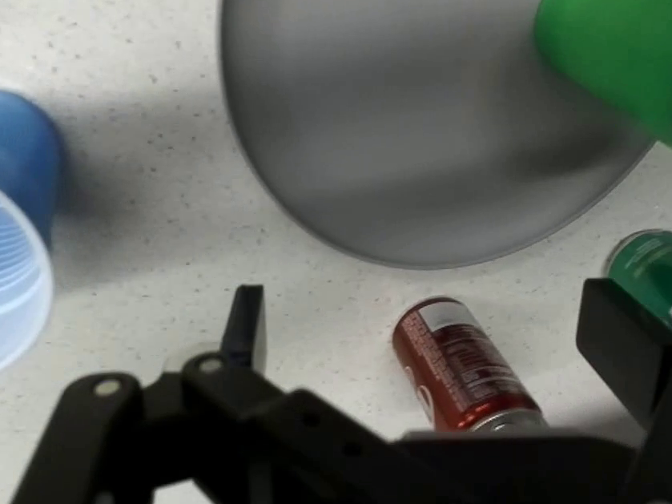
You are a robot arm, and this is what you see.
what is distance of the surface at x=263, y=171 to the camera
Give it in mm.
312 millimetres
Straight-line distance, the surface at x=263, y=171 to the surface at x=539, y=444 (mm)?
238 millimetres
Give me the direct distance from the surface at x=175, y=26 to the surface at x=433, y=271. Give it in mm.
213 millimetres
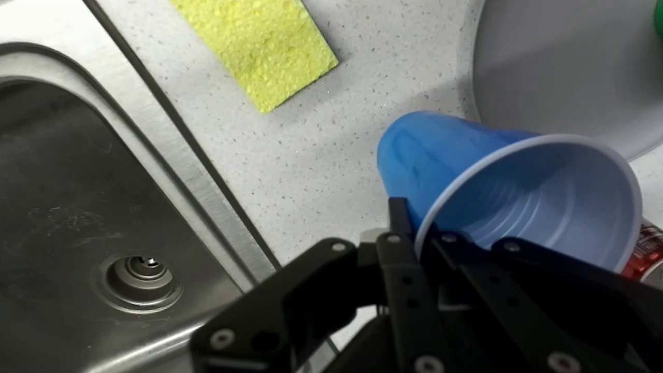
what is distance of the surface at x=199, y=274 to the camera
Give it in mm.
463 millimetres
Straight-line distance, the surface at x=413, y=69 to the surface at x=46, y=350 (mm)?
573 millimetres
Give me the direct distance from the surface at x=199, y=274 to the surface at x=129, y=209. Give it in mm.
121 millimetres
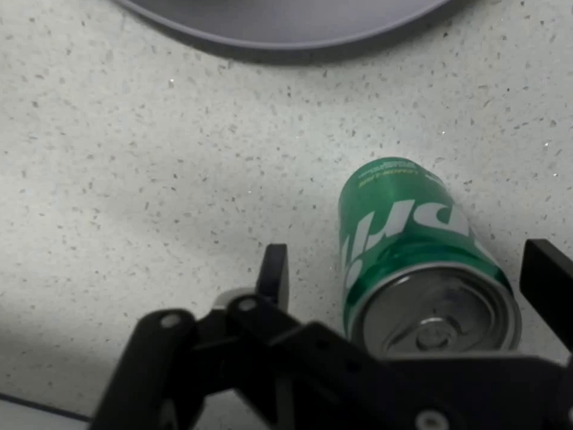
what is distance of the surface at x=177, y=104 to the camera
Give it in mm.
221 millimetres
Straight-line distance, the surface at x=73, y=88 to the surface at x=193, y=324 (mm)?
164 millimetres
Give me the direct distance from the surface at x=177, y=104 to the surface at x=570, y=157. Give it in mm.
200 millimetres
